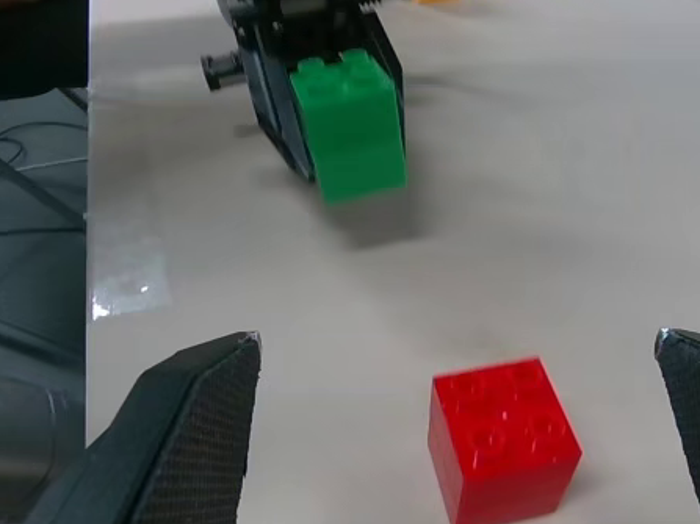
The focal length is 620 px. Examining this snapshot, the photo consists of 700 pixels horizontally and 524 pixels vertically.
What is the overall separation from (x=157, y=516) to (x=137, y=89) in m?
0.31

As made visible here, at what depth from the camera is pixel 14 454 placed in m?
0.40

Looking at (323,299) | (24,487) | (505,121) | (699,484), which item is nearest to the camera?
(699,484)

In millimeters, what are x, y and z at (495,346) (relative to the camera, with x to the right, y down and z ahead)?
(49, 28, 204)

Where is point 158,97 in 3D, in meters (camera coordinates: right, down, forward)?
(-0.096, -0.083, 0.326)

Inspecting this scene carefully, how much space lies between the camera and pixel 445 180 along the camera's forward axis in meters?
0.27

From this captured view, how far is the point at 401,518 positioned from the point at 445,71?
24.3 cm

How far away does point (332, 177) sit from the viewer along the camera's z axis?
21.6 cm

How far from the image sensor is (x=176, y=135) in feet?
0.99

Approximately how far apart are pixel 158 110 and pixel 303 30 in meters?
0.10

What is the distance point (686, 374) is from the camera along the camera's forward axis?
0.09m

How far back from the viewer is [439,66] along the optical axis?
1.106 feet

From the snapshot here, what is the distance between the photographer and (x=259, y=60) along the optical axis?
0.25 m

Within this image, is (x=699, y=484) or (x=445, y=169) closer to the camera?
(x=699, y=484)

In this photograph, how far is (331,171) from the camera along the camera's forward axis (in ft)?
0.70

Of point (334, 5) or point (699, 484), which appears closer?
point (699, 484)

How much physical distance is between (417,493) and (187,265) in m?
0.12

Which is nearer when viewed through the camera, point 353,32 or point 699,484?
point 699,484

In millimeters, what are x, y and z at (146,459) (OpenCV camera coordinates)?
(-20, 20, 63)

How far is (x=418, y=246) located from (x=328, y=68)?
0.242 ft

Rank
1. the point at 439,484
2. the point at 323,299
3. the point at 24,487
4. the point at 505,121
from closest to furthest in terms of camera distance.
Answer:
the point at 439,484, the point at 323,299, the point at 505,121, the point at 24,487

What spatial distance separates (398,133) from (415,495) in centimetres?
11.6

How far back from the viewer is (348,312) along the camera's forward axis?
0.22m
